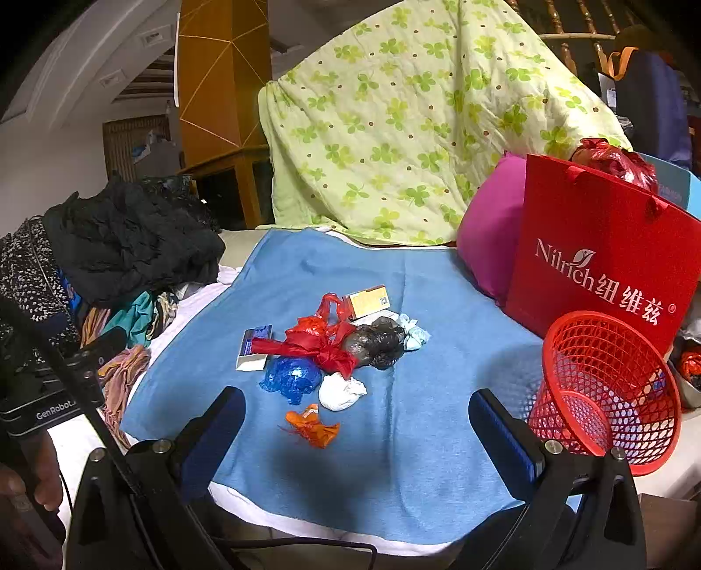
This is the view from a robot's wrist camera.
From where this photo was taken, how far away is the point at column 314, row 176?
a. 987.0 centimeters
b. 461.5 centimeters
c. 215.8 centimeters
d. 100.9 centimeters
d
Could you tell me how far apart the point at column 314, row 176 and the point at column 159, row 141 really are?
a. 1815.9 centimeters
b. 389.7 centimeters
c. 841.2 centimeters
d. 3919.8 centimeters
b
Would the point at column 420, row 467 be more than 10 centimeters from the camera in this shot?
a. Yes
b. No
a
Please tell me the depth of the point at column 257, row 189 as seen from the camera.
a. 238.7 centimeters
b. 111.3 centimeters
b
